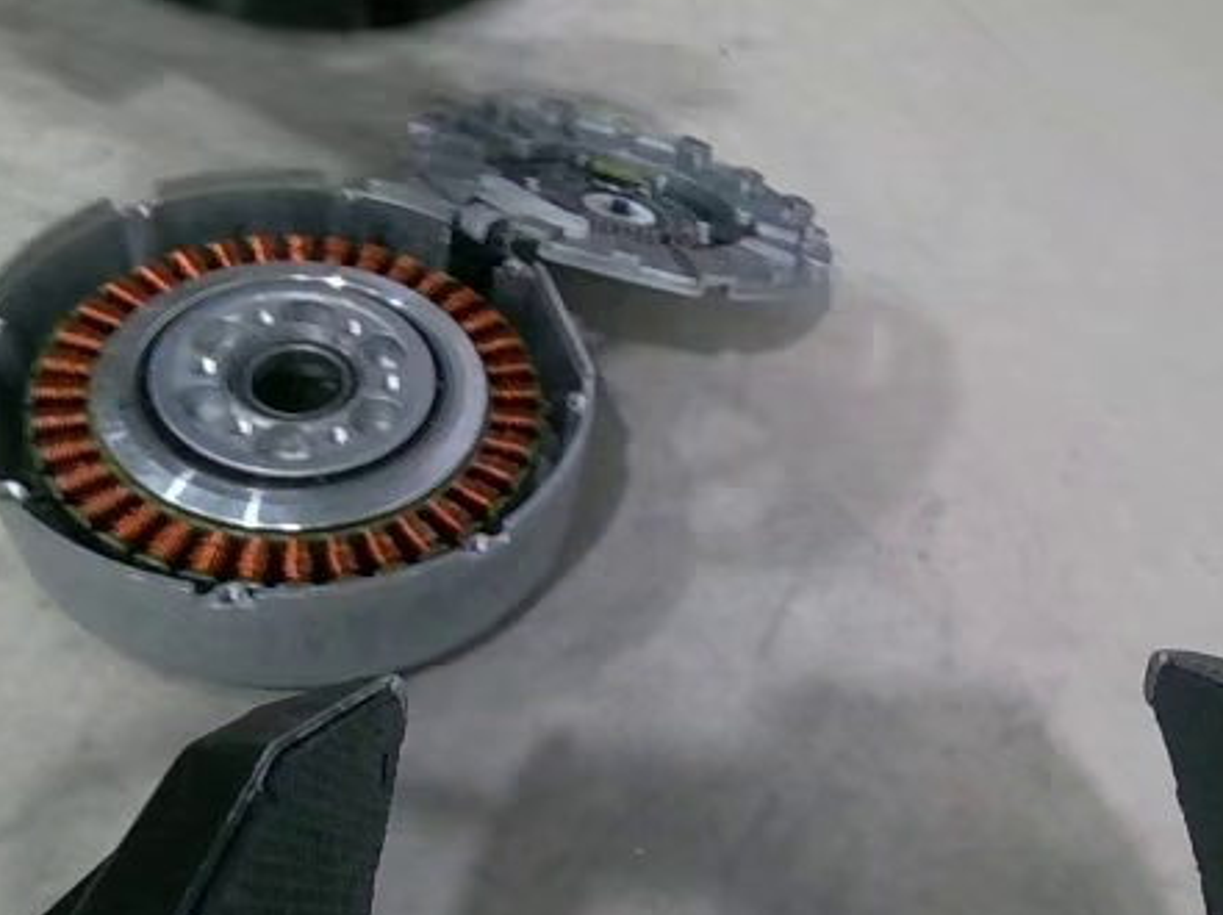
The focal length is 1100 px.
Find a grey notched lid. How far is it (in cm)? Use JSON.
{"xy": [619, 203], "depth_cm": 23.7}
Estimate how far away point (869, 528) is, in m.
0.215
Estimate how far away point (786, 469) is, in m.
0.220
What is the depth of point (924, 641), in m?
0.201
